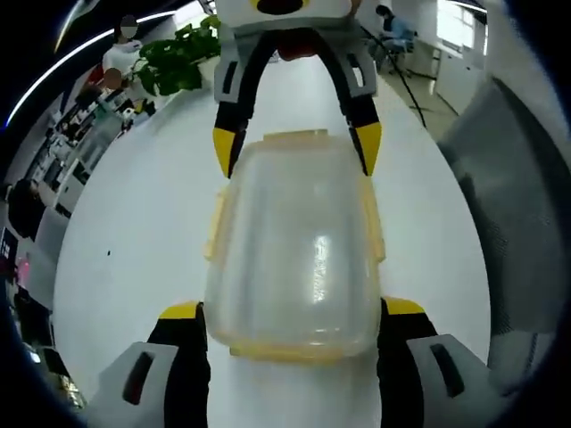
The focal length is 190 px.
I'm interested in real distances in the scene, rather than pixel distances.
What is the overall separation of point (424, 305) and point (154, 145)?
599mm

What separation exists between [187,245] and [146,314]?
4.61 inches

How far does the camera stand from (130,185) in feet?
1.020

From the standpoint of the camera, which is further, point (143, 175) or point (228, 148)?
point (143, 175)

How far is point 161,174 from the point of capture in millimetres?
297

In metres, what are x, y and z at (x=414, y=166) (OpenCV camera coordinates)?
(0.172, -0.068, 0.216)

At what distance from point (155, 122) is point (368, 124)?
2.235 ft

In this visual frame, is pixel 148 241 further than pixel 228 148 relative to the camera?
Yes

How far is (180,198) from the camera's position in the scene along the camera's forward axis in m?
0.251

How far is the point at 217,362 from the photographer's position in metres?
0.137

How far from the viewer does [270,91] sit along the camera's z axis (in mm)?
384

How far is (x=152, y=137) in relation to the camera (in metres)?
0.407

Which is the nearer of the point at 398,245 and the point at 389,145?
the point at 398,245

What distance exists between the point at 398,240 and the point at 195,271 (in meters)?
0.224

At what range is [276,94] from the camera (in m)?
0.370

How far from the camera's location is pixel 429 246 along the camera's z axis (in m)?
0.162

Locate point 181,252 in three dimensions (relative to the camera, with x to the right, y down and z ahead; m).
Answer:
(-0.135, 0.047, 0.205)

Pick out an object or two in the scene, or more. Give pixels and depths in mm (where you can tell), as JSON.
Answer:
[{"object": "potted plant", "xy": [173, 62]}, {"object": "grey mesh chair", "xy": [526, 222]}, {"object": "white table", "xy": [134, 241], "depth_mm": 229}, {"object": "clear plastic food container", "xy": [293, 241]}]
